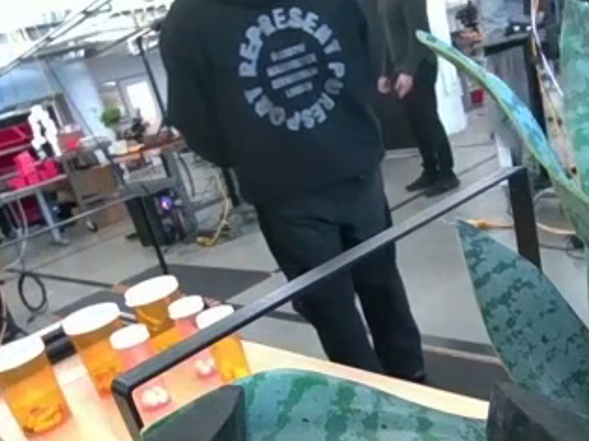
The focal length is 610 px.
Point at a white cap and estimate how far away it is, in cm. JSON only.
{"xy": [92, 316], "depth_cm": 50.6}
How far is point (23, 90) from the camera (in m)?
4.549
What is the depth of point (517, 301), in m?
0.166
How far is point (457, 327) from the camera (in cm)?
242.8
